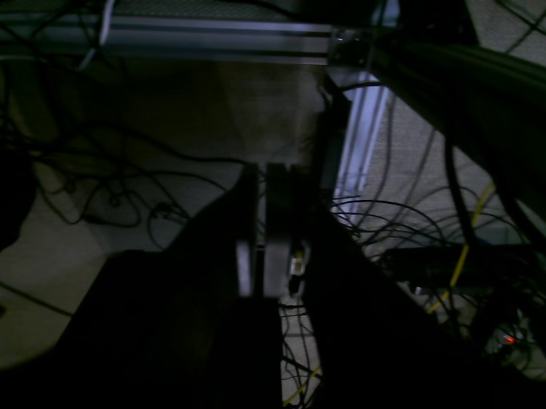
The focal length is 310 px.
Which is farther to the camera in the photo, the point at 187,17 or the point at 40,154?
the point at 40,154

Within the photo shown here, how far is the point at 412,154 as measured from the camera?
2.295ft

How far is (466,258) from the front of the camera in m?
0.804

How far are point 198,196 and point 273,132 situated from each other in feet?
0.790

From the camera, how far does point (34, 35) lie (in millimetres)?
466

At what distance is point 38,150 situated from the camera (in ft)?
2.248

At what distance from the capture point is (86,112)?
0.627m

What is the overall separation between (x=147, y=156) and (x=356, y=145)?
449 millimetres

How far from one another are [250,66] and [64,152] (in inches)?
18.16

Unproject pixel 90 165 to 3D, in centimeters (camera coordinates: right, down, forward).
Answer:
(-42.0, -9.1, 70.0)

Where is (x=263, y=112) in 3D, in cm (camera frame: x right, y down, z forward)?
(-2.0, -18.5, 62.0)

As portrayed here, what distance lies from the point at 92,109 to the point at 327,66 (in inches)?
18.64

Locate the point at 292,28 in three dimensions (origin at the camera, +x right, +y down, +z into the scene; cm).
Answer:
(2.9, -26.4, 46.4)

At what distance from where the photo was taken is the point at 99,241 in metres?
0.833

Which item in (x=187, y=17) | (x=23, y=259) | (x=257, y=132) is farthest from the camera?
(x=23, y=259)

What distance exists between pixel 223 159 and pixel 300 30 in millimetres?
310

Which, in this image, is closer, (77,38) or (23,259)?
(77,38)

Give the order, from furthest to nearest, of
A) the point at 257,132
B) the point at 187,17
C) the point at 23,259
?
the point at 23,259 → the point at 257,132 → the point at 187,17

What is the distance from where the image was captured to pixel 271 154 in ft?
2.202

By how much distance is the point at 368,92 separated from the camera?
544 millimetres

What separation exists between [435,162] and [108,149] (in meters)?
0.737

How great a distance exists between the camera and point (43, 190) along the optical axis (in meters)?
0.742
